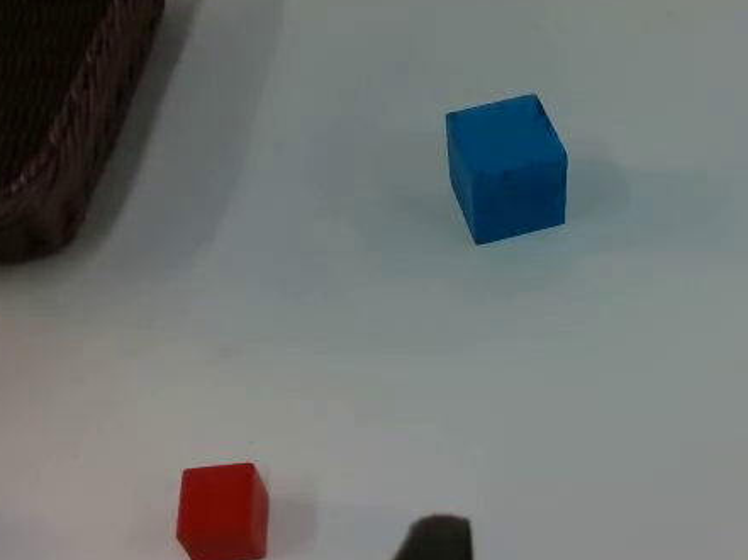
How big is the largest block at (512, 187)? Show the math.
Real size ≈ 6.9 cm
Edges: (493, 103), (524, 235)
Size in pixels = √((524 − 493)² + (235 − 103)²) = 136 px
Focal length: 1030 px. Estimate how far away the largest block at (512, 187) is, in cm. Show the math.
Distance = focal length × real size / size in pixels = 1030 × 6.9 / 136 = 52.3 cm
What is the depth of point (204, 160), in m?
0.577
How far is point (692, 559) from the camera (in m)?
0.416
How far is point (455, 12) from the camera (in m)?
0.664
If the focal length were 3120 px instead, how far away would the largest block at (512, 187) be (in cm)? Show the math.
Distance = focal length × real size / size in pixels = 3120 × 6.9 / 136 = 158.3 cm
